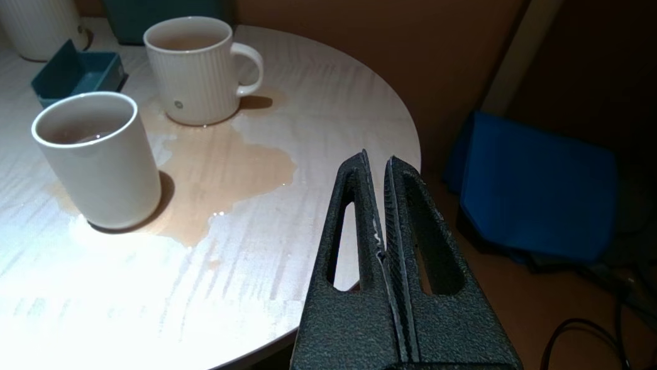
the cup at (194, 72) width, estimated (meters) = 0.114
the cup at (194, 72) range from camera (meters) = 0.424
